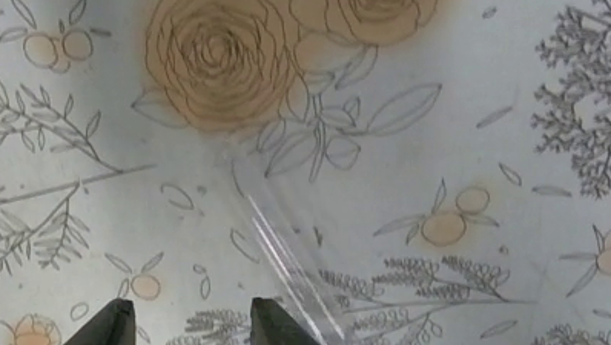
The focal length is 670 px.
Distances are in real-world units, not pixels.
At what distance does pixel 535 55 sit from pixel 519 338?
0.08m

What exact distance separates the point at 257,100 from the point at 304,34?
2.1 cm

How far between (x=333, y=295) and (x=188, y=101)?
7.2 cm

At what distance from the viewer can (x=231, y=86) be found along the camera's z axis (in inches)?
6.87

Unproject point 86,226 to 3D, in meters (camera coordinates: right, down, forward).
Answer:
(-0.066, 0.016, 0.191)

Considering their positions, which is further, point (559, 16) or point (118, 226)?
point (118, 226)

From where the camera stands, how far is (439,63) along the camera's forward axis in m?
0.17

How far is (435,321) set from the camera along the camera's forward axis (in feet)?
0.67

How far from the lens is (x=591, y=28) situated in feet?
0.56

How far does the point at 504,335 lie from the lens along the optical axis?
204mm

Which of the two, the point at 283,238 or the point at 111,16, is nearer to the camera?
the point at 111,16

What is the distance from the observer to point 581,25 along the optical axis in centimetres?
16.9

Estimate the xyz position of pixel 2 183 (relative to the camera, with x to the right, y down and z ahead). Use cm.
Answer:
(-9.0, 0.3, 18.6)

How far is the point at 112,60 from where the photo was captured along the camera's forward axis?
0.17 metres

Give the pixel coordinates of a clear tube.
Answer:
(289,261)

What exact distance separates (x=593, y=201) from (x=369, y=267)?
6.0cm

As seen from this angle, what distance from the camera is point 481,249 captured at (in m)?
0.19
